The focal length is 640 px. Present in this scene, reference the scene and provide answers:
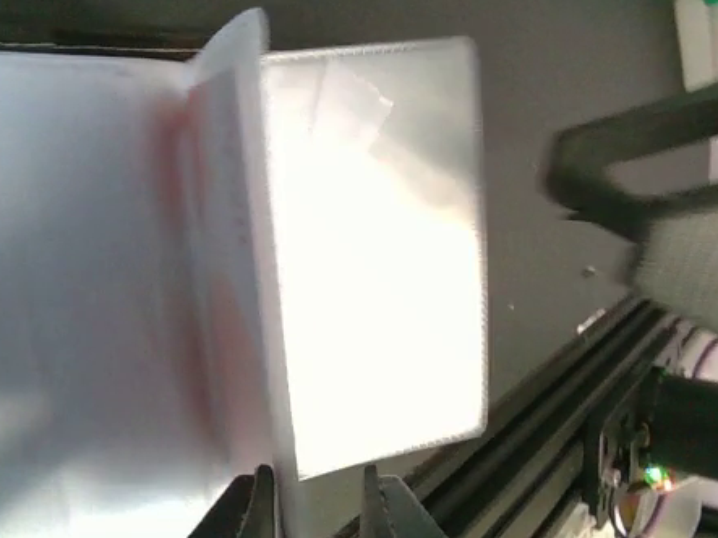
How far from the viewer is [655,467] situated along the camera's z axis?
0.420 m

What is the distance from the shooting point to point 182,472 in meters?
0.127

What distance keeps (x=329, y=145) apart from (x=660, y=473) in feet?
1.261

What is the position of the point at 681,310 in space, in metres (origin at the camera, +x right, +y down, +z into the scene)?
(0.053, 0.007, 0.109)

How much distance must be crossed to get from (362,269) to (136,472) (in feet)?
0.224

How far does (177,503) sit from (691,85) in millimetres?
472

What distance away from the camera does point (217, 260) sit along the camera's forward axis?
0.411ft

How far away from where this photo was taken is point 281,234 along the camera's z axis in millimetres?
141

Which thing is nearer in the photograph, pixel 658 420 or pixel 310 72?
pixel 310 72

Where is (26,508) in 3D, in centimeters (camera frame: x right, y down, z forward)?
(-5.6, 4.0, 10.2)

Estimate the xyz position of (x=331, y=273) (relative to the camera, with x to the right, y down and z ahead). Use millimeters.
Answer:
(-7, 1, 149)

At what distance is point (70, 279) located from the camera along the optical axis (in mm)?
106

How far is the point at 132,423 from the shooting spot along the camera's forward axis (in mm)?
117

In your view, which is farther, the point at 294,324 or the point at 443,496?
the point at 443,496

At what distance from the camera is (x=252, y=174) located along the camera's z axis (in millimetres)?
117

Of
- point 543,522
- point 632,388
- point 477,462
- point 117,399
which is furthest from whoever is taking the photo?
point 632,388

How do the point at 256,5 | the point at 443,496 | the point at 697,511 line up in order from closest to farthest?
the point at 256,5, the point at 443,496, the point at 697,511

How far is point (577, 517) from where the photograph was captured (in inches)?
13.87

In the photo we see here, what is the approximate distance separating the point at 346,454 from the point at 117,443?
62 millimetres

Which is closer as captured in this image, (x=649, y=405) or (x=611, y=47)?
(x=611, y=47)

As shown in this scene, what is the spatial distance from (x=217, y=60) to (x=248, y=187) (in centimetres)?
2.5

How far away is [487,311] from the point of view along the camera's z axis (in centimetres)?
24.7

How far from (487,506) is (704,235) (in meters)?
0.191
